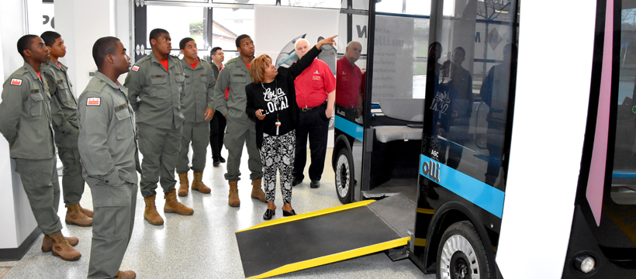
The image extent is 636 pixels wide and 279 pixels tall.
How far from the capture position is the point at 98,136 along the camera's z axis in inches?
87.9

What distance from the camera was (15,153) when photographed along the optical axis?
9.32 ft

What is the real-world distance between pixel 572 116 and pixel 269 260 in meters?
2.03

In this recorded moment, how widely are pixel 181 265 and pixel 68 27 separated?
518cm

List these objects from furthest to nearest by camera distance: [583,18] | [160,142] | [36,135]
[160,142] → [36,135] → [583,18]

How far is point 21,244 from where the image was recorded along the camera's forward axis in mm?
3086

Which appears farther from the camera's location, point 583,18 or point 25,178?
point 25,178

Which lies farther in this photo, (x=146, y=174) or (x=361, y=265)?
(x=146, y=174)

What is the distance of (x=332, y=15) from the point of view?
7.12 meters

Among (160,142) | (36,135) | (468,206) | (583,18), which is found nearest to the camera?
(583,18)

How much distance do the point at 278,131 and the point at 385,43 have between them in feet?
4.06

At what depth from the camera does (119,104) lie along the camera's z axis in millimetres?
2381

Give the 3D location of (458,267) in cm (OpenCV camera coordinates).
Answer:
(79, 72, 237)

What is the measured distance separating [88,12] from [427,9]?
5537mm

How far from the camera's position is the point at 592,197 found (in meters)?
1.71

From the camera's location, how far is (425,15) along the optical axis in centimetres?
365

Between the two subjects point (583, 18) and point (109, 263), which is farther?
point (109, 263)

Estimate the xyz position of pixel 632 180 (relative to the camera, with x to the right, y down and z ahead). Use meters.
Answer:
(1.33, 0.18, 1.79)

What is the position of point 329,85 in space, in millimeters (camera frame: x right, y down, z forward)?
(123, -592, 4637)

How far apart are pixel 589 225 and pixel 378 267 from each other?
1559mm

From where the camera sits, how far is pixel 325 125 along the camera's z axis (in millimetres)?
4746

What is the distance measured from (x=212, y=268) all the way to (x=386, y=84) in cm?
225

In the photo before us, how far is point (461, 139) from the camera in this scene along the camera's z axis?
7.29ft
